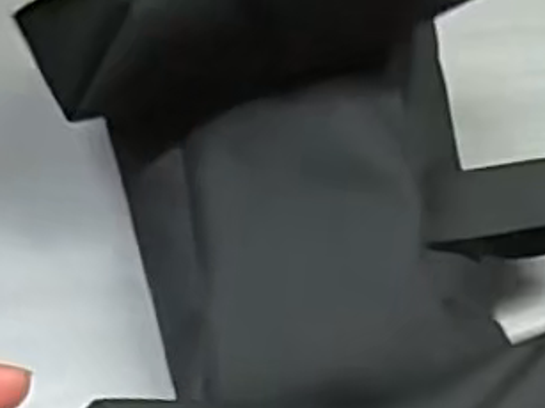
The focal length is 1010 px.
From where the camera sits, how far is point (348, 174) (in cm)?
33.4

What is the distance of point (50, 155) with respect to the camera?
420mm

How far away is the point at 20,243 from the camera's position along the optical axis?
0.40 metres

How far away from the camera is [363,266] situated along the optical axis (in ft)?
1.06

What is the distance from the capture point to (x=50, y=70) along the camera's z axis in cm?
35.6

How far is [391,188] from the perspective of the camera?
331 mm

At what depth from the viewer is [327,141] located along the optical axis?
0.34 m

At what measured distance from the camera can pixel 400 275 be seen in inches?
12.72

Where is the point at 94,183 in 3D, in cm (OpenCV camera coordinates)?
(-7.0, -0.8, 41.2)

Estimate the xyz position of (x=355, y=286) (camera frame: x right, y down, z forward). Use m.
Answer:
(0.027, 0.026, 0.322)

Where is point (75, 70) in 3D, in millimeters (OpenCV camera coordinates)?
(-66, -45, 350)

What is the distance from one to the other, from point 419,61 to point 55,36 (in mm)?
125

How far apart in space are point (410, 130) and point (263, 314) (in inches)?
3.21

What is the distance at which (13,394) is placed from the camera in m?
0.30

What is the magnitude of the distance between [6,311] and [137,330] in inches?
1.89
